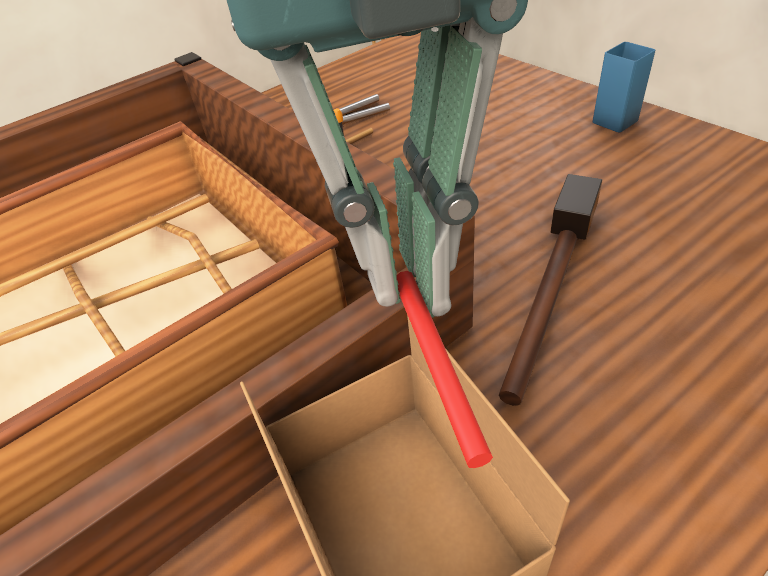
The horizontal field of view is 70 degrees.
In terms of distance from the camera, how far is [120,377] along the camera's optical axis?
53.7 centimetres

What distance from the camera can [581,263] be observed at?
764 mm

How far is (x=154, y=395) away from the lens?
576 mm

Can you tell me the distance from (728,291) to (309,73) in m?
0.682

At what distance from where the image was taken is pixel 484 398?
1.388 ft

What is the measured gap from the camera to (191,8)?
2441 millimetres

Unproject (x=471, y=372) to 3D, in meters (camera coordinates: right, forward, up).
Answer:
(0.104, 0.655, -0.101)

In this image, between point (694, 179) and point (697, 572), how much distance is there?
61.1cm

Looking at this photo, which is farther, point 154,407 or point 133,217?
point 133,217

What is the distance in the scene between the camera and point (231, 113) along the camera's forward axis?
85.5 centimetres

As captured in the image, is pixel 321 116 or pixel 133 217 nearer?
pixel 321 116

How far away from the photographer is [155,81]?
3.001 feet

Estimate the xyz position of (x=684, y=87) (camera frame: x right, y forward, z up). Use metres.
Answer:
(1.219, 2.233, 0.814)

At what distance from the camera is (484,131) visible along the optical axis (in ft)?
3.395

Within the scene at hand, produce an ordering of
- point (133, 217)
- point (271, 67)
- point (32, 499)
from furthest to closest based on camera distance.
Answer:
1. point (271, 67)
2. point (133, 217)
3. point (32, 499)

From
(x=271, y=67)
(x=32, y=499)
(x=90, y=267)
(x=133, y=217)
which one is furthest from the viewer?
(x=271, y=67)

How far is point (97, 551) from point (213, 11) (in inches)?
101.58

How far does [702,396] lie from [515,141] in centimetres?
56.4

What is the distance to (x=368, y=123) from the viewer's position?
1.101 meters

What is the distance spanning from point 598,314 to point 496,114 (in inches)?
20.97

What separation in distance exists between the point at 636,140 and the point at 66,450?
959mm

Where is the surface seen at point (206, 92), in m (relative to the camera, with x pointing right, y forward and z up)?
(-0.288, 0.894, 0.318)
